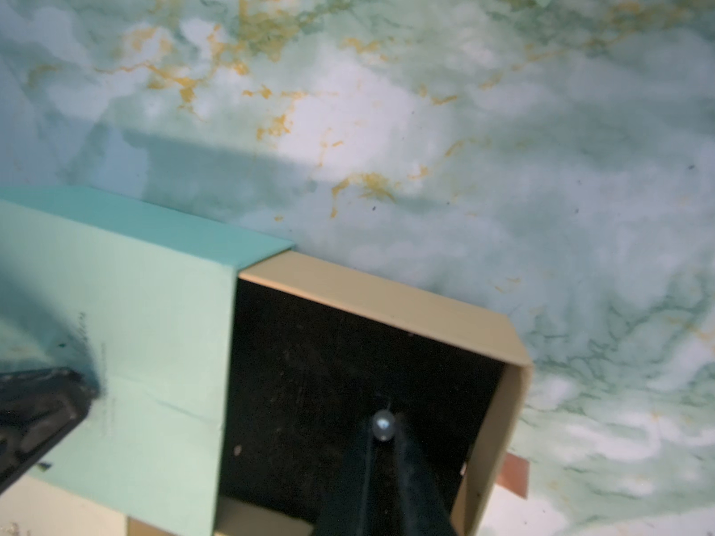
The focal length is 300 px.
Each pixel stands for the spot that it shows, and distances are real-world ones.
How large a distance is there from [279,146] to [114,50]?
0.231 feet

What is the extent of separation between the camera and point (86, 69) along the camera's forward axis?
0.384 feet

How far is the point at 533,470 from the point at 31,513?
0.187 m

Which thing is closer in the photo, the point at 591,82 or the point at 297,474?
the point at 591,82

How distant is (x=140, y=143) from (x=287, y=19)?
0.071 meters

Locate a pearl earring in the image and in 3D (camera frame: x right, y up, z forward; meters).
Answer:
[383,423], at (0.008, -0.043, 0.088)

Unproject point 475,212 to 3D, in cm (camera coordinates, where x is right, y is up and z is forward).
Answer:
(3.9, 1.7, 9.7)

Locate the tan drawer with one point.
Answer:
(392, 302)

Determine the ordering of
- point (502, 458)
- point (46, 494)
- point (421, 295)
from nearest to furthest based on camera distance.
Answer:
point (502, 458) → point (421, 295) → point (46, 494)

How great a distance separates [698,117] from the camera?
79 mm

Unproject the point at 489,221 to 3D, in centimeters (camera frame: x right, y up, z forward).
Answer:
(4.4, 1.4, 9.6)

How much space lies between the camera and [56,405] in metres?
0.092

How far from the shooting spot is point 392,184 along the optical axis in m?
0.101

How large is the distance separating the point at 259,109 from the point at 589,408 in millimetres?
151

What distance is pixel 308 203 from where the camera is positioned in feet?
0.356

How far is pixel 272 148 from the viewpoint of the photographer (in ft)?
0.352

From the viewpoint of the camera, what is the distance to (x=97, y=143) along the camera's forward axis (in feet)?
0.401

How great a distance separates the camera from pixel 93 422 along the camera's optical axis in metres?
0.103
